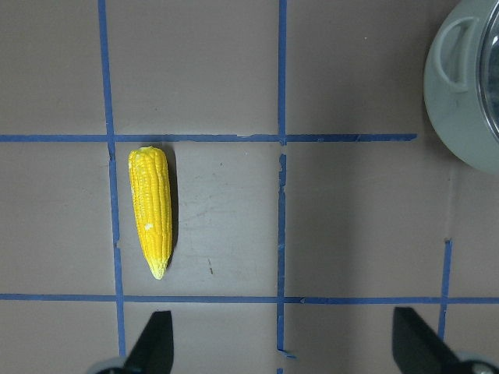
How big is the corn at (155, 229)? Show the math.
True size ≈ 18.6 cm
Endpoints: (145, 147), (161, 278)
Size in the image = √((161 - 145)² + (278 - 147)²) = 132 px
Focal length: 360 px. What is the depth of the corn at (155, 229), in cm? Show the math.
Depth = focal length · true size / size in the image = 360 · 18.6 / 132 = 50.7 cm
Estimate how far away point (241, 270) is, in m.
0.53
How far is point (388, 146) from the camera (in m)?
0.49
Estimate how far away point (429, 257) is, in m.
0.52
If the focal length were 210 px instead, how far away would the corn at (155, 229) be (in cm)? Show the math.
Depth = focal length · true size / size in the image = 210 · 18.6 / 132 = 29.6 cm
